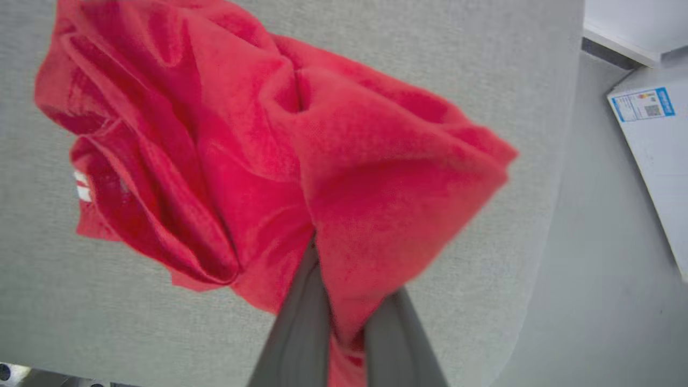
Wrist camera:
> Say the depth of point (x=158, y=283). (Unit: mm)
183 mm
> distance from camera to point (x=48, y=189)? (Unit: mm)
166 mm
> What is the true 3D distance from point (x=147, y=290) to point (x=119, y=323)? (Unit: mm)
35 mm
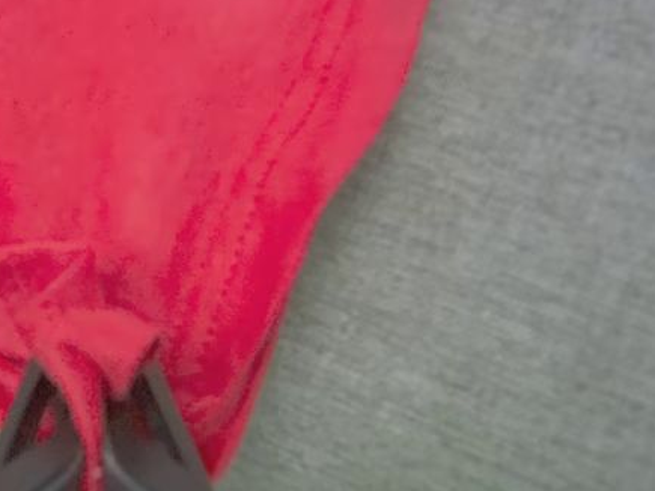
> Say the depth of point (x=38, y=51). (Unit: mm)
131 mm
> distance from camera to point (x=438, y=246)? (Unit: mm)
133 mm
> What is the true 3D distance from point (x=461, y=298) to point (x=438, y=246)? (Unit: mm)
9 mm
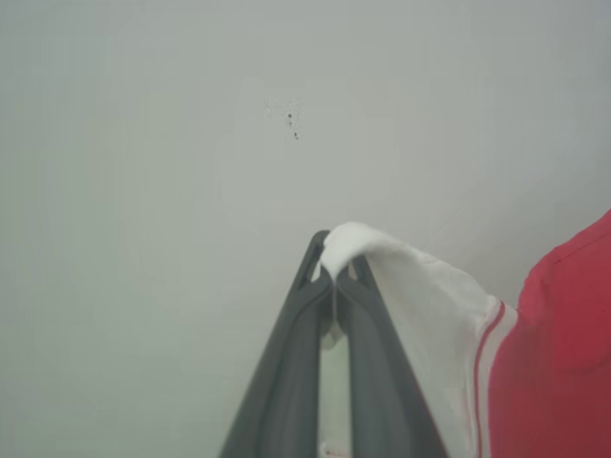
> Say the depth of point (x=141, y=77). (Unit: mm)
472 mm
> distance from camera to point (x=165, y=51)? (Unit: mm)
470 mm
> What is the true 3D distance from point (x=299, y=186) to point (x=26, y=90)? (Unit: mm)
398 mm
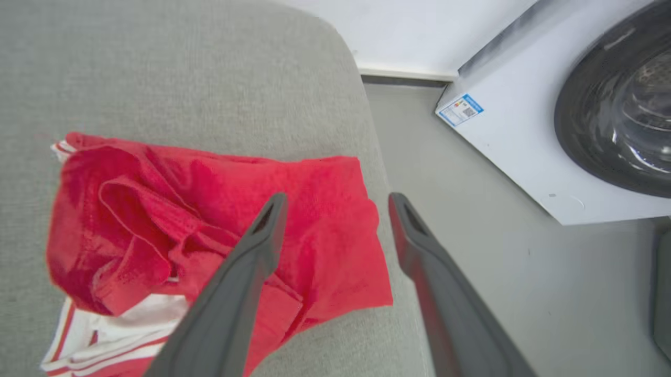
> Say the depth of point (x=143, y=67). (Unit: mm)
228 mm
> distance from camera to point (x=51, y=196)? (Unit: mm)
170 mm
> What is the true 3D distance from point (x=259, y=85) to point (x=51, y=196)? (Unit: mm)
189 mm
